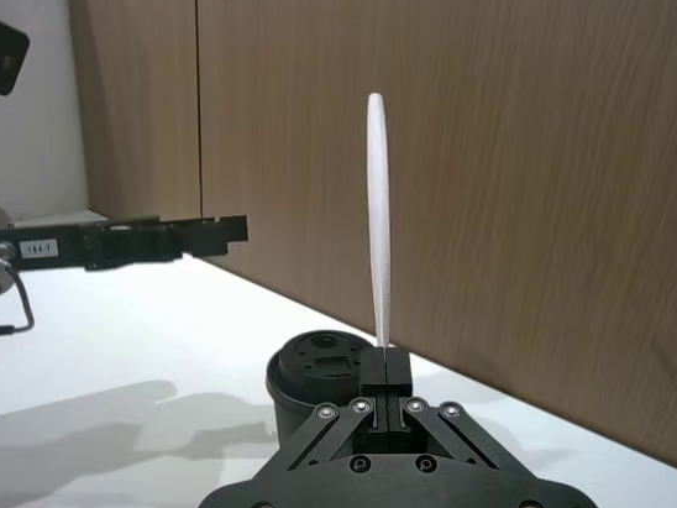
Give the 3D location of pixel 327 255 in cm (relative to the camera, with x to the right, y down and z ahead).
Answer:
(-1.3, 0.1, 60.0)

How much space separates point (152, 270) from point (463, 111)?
49.2 centimetres

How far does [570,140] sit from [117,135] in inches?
28.34

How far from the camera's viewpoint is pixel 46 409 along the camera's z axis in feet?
1.401

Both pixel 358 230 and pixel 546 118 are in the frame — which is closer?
pixel 546 118

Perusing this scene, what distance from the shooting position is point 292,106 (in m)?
0.570

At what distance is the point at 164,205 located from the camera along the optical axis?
0.795m

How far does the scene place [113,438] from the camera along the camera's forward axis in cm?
40.2

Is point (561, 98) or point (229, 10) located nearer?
point (561, 98)

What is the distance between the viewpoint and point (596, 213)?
1.296 ft

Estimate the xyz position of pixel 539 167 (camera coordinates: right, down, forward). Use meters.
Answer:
(0.174, -0.075, 0.414)

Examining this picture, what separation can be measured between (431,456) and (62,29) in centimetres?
91.8

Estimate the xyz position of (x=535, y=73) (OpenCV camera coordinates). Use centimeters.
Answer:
(16.3, -15.0, 39.6)

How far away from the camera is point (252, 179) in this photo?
649 millimetres

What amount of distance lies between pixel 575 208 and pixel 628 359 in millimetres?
139

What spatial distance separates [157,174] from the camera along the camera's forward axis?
2.568ft

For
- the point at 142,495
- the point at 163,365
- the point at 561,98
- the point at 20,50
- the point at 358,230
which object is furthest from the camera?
the point at 358,230

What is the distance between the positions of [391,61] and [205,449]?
390 mm

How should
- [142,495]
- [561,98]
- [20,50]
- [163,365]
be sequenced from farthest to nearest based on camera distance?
1. [163,365]
2. [561,98]
3. [142,495]
4. [20,50]

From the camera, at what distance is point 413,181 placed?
1.630 ft

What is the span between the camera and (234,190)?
2.229 ft

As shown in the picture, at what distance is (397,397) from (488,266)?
344mm

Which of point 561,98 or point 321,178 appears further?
point 321,178
